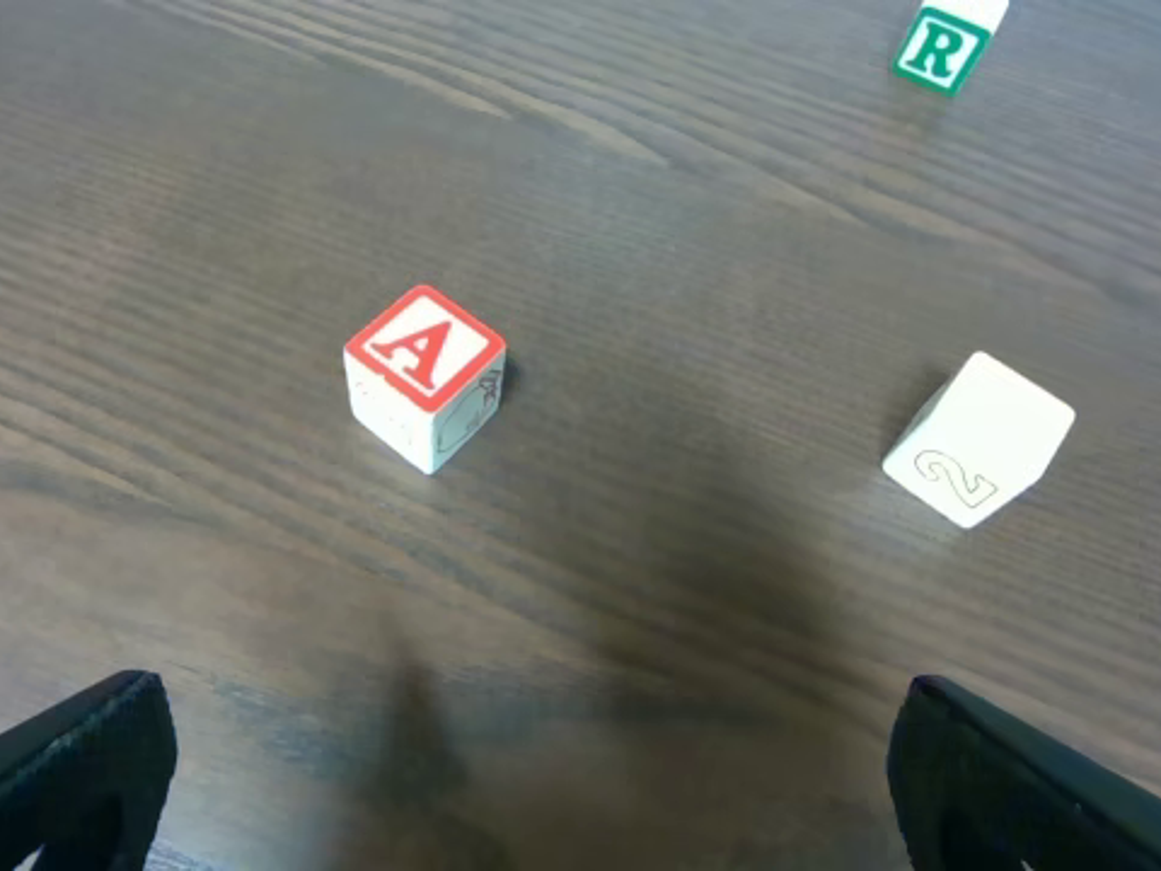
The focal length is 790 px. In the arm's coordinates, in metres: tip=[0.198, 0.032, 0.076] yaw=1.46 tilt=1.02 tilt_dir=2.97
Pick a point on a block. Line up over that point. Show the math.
Block: pixel (973, 451)
Where the gripper would land: (473, 808)
Offset right in the picture ~ 0.124 m
Offset up in the picture ~ 0.083 m
Picture right, in the arm's axes = (cos(yaw), sin(yaw)) = (cos(1.46), sin(1.46)) = (0.111, 0.994)
Picture up, in the arm's axes = (-sin(yaw), cos(yaw)) = (-0.994, 0.111)
Move = offset right * picture right + offset up * picture up = 0.124 * (0.111, 0.994) + 0.083 * (-0.994, 0.111) = (-0.069, 0.132) m
New position = tip + move = (0.198, 0.032) + (-0.069, 0.132) = (0.129, 0.164) m
Length of the move = sqrt((-0.069)**2 + 0.132**2) = 0.149 m
Lined up before the move (within 0.02 m)? 0.149 >= 0.02, so no
